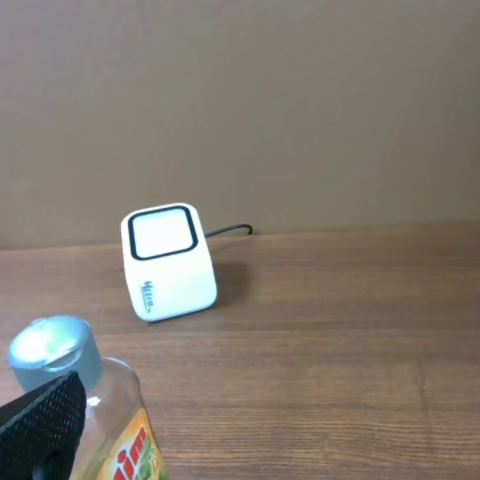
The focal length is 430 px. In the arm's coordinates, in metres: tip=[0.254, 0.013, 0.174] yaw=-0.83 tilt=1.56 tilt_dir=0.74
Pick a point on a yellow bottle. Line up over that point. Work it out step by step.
Yellow bottle: pixel (52, 347)
Where the gripper would land: below the picture
Offset right in the picture ≈ -0.097 m
Offset up in the picture ≈ 0.062 m
Picture right, in the arm's axes = (cos(yaw), sin(yaw)) = (cos(-0.83), sin(-0.83)) = (0.675, -0.738)
Picture up, in the arm's axes = (-sin(yaw), cos(yaw)) = (0.738, 0.675)
Move = offset right × picture right + offset up × picture up = -0.097 × (0.675, -0.738) + 0.062 × (0.738, 0.675) = (-0.020, 0.113) m
New position = tip + move = (0.254, 0.013) + (-0.020, 0.113) = (0.234, 0.126) m
Distance to move = √((-0.020)² + 0.113²) = 0.115 m
Lined up already (within 0.02 m)? 0.115 ≥ 0.02, so no
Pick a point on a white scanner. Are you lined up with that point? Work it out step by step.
White scanner: pixel (171, 282)
Where the gripper would land: below the picture
Offset right in the picture ≈ -0.142 m
Offset up in the picture ≈ 0.316 m
Picture right, in the arm's axes = (cos(yaw), sin(yaw)) = (cos(-0.83), sin(-0.83)) = (0.675, -0.738)
Picture up, in the arm's axes = (-sin(yaw), cos(yaw)) = (0.738, 0.675)
Move = offset right × picture right + offset up × picture up = -0.142 × (0.675, -0.738) + 0.316 × (0.738, 0.675) = (0.137, 0.318) m
New position = tip + move = (0.254, 0.013) + (0.137, 0.318) = (0.391, 0.331) m
Distance to move = √(0.137² + 0.318²) = 0.346 m
Lined up (within 0.02 m)? 0.346 ≥ 0.02, so no
